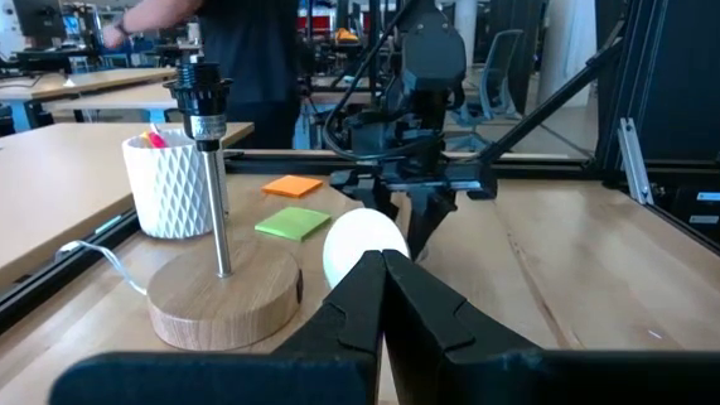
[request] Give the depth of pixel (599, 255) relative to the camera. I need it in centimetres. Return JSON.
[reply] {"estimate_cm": 48.1}
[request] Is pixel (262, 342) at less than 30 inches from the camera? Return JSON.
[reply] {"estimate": true}
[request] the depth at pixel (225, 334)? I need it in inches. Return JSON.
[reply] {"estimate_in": 12.9}
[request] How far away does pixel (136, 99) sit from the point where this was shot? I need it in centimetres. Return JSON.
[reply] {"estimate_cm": 202.7}
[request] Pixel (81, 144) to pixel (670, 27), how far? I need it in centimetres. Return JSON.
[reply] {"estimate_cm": 132.1}
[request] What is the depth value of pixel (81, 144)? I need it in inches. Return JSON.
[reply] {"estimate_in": 42.6}
